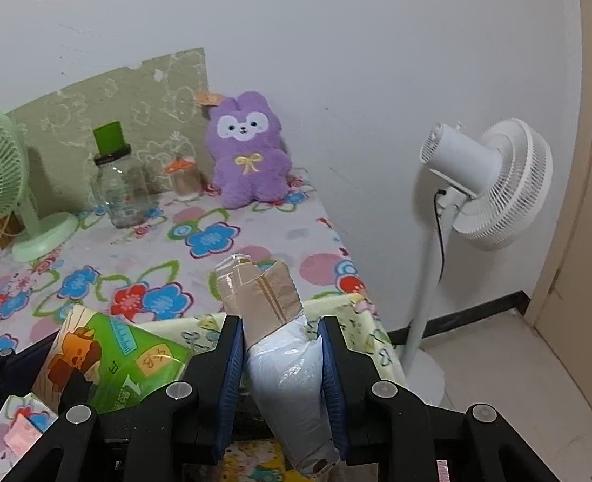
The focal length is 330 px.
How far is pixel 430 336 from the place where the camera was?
45.10 inches

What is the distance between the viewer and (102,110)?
1.825ft

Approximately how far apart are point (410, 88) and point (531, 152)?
300mm

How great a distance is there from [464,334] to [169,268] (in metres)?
1.12

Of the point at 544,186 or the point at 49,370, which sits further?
the point at 544,186

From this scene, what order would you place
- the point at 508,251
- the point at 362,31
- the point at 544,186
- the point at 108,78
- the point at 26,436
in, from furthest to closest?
the point at 508,251 → the point at 362,31 → the point at 108,78 → the point at 544,186 → the point at 26,436

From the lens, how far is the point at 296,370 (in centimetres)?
10.4

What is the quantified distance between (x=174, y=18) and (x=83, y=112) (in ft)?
0.87

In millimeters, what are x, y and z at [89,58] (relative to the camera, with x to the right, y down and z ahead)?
(-403, -365, 493)

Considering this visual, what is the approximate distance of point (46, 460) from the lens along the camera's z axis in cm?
4.4

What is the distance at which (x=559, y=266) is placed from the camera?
90.2 centimetres

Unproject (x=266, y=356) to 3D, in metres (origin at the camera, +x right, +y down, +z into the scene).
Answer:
(-0.010, 0.039, 0.108)

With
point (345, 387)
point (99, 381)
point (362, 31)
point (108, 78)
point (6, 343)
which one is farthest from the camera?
point (362, 31)

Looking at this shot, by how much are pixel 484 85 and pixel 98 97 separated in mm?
873

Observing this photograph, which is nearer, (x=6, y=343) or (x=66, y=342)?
(x=66, y=342)

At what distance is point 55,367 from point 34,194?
0.73m

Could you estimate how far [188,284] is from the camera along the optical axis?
39.8cm

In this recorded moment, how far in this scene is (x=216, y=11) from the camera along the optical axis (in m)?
0.50

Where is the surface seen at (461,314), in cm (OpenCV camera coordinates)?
(61.4, 26.8, 110.8)

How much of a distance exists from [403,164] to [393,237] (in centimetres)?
19.6

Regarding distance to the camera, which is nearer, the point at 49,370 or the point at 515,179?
the point at 49,370

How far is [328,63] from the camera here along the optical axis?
0.59 meters

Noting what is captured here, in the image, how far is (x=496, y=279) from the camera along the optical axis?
1.04 metres
